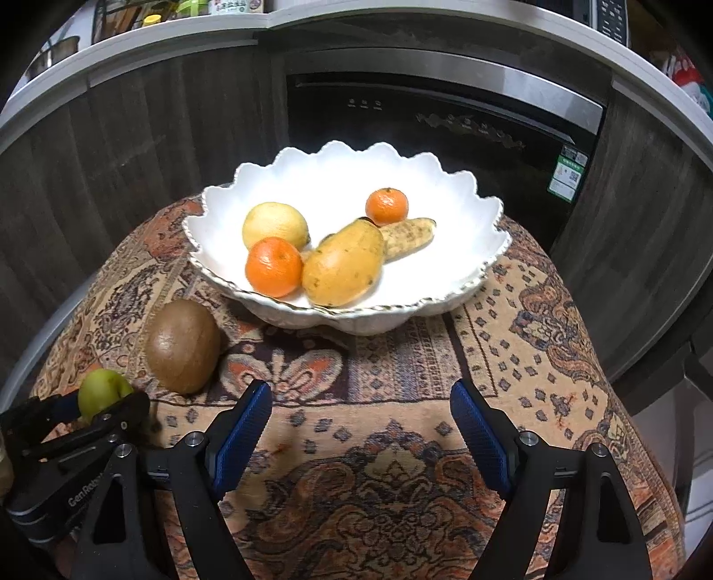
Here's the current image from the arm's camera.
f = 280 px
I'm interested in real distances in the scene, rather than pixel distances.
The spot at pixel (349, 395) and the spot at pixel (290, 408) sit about 1.6 inches from each other.
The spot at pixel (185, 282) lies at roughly 9.3 inches from the camera.
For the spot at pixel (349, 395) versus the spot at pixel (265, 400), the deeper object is the spot at pixel (349, 395).
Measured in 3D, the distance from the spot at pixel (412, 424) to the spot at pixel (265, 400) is 3.8 inches.
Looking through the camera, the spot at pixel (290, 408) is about 6.5 inches away.
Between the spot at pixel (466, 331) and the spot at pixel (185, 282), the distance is 10.5 inches.
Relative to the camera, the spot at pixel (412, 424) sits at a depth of 6.3 inches.
